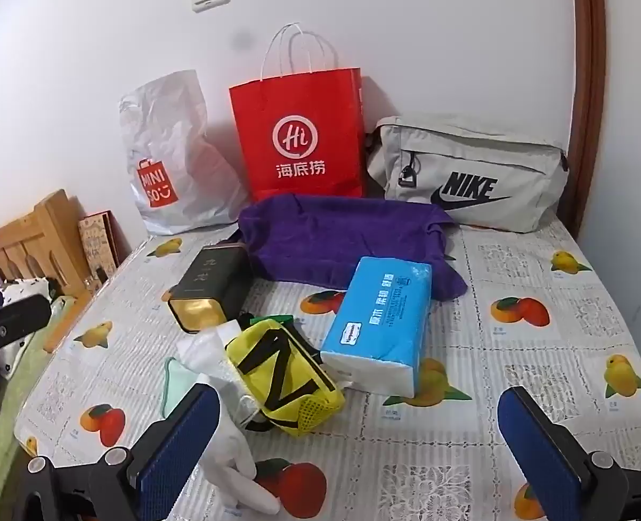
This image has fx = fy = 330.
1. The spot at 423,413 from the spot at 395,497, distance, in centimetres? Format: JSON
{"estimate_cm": 9.0}
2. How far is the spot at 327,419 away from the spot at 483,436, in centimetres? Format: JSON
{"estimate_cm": 15.1}
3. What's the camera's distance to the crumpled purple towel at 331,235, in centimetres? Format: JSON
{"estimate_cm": 56.4}
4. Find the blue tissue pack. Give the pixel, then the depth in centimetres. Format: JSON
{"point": [379, 320], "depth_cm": 31.0}
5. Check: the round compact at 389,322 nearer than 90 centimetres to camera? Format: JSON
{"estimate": null}
